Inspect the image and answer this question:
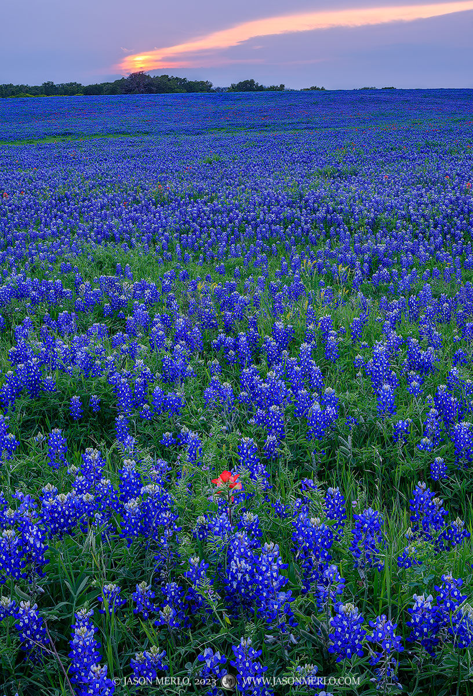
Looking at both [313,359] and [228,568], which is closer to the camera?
[228,568]

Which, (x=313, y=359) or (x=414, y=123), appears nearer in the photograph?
(x=313, y=359)

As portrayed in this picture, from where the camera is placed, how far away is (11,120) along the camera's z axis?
119ft

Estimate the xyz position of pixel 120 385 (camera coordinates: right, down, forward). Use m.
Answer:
(-0.98, 0.32, 3.84)

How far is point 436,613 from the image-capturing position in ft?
6.14

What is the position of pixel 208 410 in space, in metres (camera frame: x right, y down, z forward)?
(-0.23, 0.52, 3.82)

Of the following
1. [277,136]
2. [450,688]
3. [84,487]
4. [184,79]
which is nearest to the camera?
[450,688]

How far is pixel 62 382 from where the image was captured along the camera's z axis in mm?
4234

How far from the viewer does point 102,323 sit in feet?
19.6

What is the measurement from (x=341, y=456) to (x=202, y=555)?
146cm

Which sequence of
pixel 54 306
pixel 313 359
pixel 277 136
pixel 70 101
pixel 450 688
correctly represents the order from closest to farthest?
pixel 450 688, pixel 313 359, pixel 54 306, pixel 277 136, pixel 70 101

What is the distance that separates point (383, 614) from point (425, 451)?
1.59 m

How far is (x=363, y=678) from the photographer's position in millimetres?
1816

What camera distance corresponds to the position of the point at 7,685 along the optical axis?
1916mm

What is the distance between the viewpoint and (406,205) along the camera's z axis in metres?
11.3

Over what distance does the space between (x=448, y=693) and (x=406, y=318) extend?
4.40 m

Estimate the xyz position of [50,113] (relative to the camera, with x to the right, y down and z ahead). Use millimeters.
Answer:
(-15989, -20068, 39188)

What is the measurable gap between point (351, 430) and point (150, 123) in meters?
36.2

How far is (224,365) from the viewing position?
4.89 metres

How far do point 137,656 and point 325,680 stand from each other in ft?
2.51

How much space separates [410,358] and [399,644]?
3.03 m

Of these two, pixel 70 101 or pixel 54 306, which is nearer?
pixel 54 306

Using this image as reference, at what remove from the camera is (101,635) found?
212 cm
